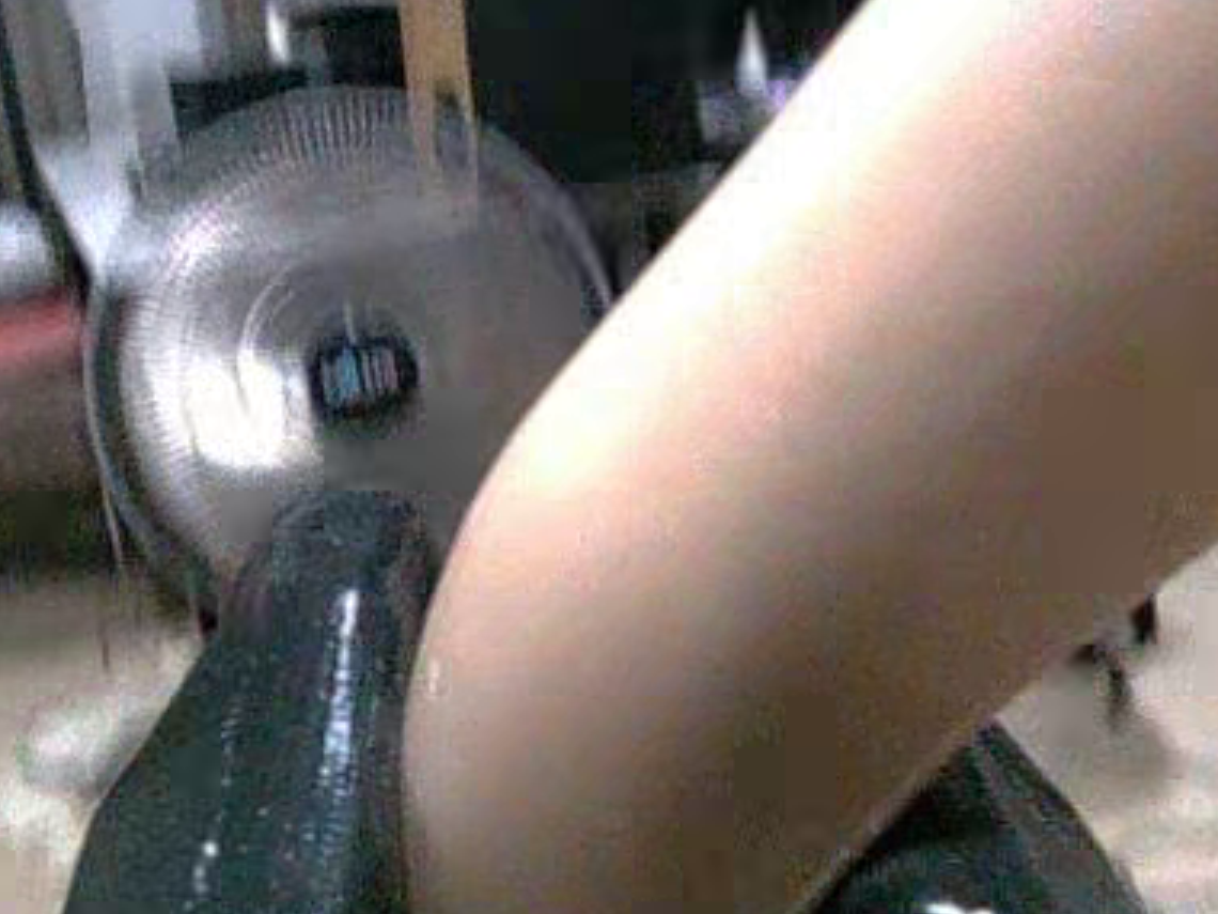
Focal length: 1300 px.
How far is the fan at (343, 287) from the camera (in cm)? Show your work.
True span ≈ 42.8 cm
Endpoints: (158, 567), (456, 119)
Span in pixels = √((456 − 158)² + (567 − 119)²) = 538 px
Depth = focal length × true span / span in pixels = 1300 × 42.8 / 538 = 103.4 cm
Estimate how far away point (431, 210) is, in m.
1.031
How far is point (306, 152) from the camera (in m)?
1.029
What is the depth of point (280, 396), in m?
1.005
